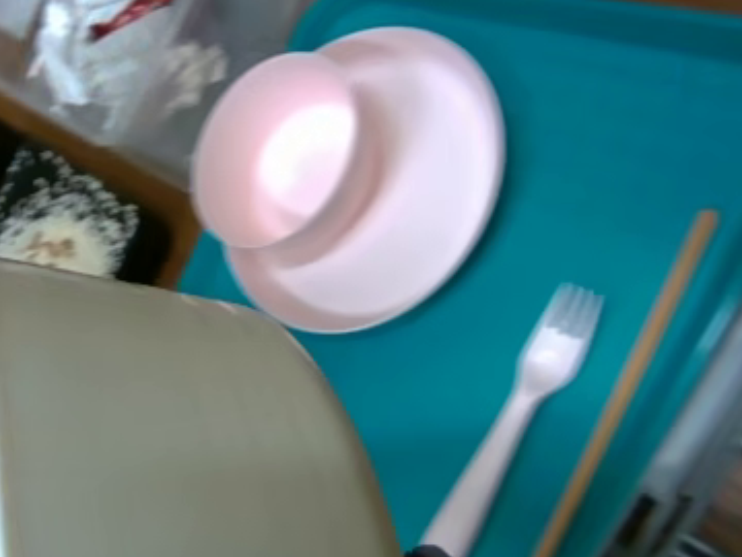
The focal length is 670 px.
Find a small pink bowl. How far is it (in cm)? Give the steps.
Position in the image: (283, 157)
Endpoints: (282, 56), (282, 242)
Size in pixels = 242 - 56 = 186 px
Real size ~ 11.2 cm
Depth = focal length * real size / size in pixels = 670 * 11.2 / 186 = 40.3 cm
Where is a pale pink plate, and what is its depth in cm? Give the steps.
Position in the image: (332, 293)
Endpoints: (314, 330), (446, 39)
Size in pixels = sqrt((446 - 314)**2 + (330 - 39)**2) = 320 px
Real size ~ 17.9 cm
Depth = focal length * real size / size in pixels = 670 * 17.9 / 320 = 37.5 cm
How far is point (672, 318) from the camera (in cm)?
29.7
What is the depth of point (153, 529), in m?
0.07
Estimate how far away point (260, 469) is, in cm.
7.5
